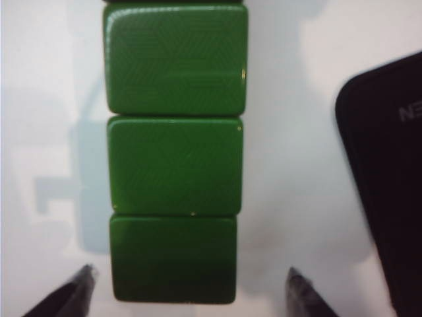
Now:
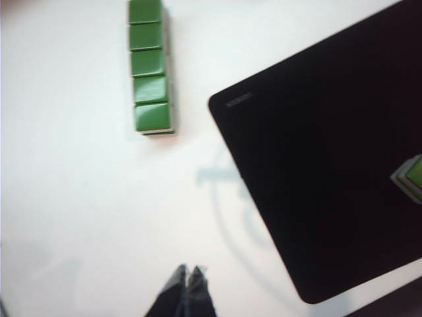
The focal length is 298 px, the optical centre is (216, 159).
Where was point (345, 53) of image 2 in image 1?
out of view
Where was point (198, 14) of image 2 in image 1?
out of view
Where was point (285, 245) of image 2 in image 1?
out of view
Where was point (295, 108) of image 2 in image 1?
out of view
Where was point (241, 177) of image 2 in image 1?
[389, 304]
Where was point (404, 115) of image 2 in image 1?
out of view
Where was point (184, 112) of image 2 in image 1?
[257, 120]
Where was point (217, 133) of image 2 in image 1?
[346, 190]
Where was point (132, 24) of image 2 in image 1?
out of view
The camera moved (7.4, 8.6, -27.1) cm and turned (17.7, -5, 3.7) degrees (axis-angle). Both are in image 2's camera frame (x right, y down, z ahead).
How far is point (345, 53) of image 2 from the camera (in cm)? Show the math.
Same point in image 1: out of view, so can't triangulate
Depth by eye ≈ 38.3 cm
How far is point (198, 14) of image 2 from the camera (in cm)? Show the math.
Same point in image 1: out of view, so can't triangulate
Depth by eye ≈ 41.6 cm
